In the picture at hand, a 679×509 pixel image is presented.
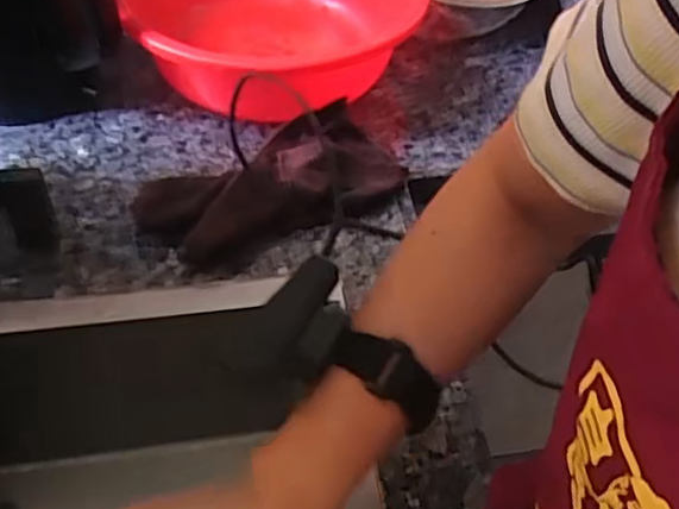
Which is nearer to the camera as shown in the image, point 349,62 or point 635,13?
point 635,13

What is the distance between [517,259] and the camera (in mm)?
364

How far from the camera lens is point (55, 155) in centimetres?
66.0

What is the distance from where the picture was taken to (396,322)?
36.0 centimetres

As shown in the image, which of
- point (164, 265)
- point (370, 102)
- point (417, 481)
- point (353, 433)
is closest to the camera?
point (353, 433)

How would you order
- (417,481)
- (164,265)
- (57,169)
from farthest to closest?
(57,169), (164,265), (417,481)

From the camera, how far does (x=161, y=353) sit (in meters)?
0.69

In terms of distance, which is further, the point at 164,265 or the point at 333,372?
the point at 164,265

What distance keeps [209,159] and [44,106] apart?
0.18 meters

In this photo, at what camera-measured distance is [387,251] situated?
0.61 meters

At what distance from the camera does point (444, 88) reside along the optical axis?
0.75 meters

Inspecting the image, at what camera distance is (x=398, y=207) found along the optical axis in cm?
63.5

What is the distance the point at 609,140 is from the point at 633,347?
0.11 metres

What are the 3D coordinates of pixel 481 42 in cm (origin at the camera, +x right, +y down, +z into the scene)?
(16.3, -24.5, 79.9)

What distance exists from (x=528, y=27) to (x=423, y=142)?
225mm

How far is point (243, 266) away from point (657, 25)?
40.4 cm

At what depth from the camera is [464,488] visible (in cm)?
48.5

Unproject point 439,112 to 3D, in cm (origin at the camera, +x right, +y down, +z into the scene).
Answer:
(10.3, -14.7, 72.1)

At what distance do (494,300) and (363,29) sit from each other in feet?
1.76

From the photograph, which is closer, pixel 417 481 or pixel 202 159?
pixel 417 481

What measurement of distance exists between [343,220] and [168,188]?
15.2cm

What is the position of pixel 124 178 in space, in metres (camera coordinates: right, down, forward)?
(-0.198, -0.070, 0.648)

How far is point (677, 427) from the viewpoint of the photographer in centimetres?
18.4
